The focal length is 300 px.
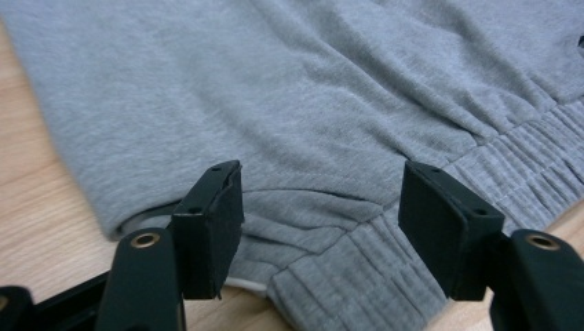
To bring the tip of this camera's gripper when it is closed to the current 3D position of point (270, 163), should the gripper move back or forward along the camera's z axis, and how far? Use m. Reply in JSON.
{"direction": "forward", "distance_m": 0.018}

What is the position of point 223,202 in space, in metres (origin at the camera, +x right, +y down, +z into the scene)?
(-0.018, 0.009, 0.079)

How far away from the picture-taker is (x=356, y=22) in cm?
19.5

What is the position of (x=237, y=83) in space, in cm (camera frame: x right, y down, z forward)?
(-3.1, -4.6, 16.8)

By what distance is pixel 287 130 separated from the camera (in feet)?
0.476

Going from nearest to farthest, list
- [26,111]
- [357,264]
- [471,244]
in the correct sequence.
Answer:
[471,244] < [357,264] < [26,111]

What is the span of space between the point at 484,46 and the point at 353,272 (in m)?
0.185

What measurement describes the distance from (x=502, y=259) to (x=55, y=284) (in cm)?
14.4

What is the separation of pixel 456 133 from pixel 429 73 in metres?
0.043

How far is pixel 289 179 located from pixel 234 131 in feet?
0.135

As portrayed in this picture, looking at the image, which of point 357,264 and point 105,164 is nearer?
point 357,264

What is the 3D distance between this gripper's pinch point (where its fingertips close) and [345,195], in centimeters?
1.4

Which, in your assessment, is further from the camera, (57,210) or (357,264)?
(57,210)

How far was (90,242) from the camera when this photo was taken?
0.118m

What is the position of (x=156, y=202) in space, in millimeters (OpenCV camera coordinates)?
(-49, 13, 108)

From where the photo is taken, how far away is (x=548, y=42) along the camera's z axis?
0.210m

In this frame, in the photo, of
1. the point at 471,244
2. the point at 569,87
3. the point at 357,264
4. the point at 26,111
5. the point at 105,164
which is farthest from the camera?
the point at 569,87

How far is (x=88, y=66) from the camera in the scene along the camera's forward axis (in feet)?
0.538

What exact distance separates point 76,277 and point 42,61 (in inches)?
4.84

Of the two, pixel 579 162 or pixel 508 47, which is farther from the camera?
pixel 508 47

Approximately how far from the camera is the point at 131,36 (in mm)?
180

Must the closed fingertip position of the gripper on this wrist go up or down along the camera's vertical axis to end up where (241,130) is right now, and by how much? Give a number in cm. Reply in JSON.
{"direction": "up", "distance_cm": 2.5}

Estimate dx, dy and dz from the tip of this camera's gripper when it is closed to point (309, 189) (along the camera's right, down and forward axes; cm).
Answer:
(-0.3, 0.2, 0.6)

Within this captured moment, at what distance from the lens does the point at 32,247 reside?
0.383ft

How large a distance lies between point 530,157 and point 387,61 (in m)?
0.091

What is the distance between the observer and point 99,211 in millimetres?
108

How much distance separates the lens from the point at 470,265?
69 millimetres
